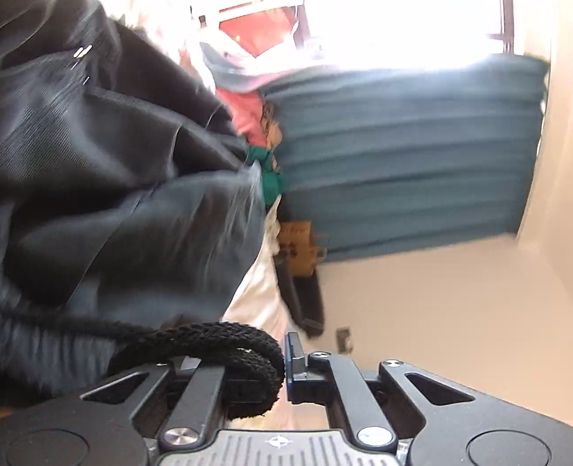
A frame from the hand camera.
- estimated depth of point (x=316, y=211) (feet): 6.7
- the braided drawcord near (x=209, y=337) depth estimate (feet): 0.3
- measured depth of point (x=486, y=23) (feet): 4.8
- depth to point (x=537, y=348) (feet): 5.0
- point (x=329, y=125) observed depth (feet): 5.5
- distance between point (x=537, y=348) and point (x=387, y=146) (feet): 5.1
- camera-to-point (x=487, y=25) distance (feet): 4.8
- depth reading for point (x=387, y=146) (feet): 5.8
